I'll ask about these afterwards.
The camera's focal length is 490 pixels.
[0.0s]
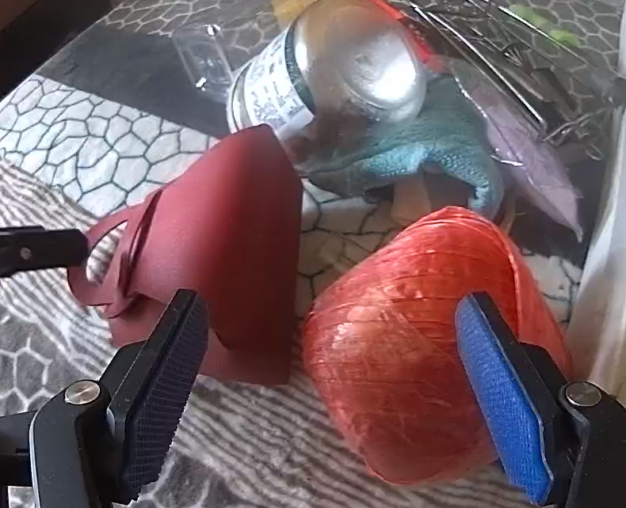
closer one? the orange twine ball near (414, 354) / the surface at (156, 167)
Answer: The orange twine ball near (414, 354), it seems.
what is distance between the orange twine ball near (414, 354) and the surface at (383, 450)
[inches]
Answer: Close to 1.4 inches.
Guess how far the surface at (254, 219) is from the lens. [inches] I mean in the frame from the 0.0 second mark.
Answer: 8.3 inches, roughly.
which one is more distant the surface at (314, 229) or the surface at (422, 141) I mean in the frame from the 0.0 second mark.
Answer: It's the surface at (314, 229).
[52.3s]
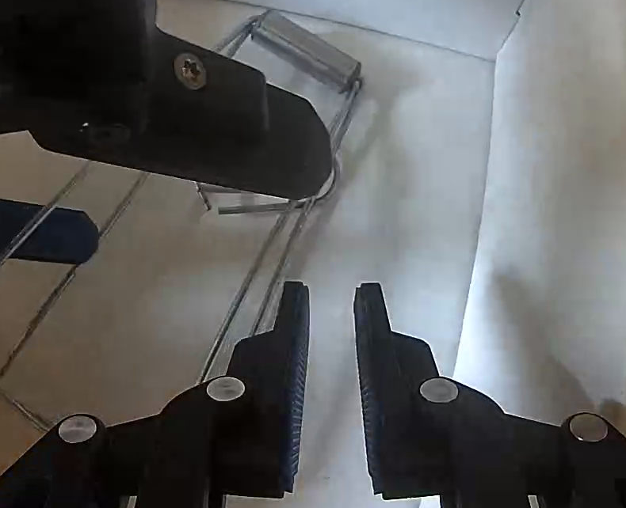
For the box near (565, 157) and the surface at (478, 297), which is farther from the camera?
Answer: The surface at (478, 297) is the more distant one.
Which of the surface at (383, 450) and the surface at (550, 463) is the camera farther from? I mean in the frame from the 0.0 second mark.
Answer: That would be the surface at (383, 450).
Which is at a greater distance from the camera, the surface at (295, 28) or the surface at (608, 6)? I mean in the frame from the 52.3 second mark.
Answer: The surface at (295, 28) is deeper.
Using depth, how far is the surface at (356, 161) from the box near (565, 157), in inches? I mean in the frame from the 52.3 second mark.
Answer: 3.5 inches
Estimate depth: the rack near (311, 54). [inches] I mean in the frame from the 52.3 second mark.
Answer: About 7.7 inches from the camera.
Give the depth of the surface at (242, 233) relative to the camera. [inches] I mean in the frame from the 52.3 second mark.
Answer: Around 7.1 inches.
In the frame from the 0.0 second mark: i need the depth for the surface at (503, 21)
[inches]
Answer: Close to 12.0 inches.
